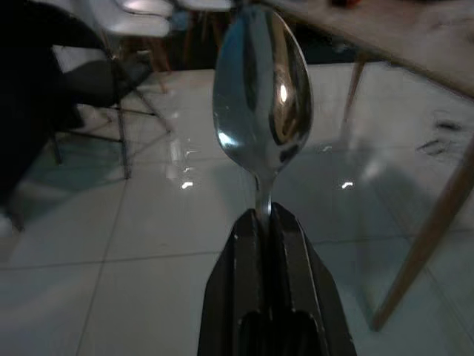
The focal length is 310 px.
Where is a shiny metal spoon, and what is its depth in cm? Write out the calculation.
Pixel: (261, 104)
Edges: (212, 110), (312, 110)
Apparent size = 312 - 212 = 100 px
Actual size ≈ 3.7 cm
Distance = focal length × actual size / apparent size = 310 × 3.7 / 100 = 11.5 cm
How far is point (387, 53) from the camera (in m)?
0.609
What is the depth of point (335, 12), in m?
0.832
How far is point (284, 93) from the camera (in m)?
0.106
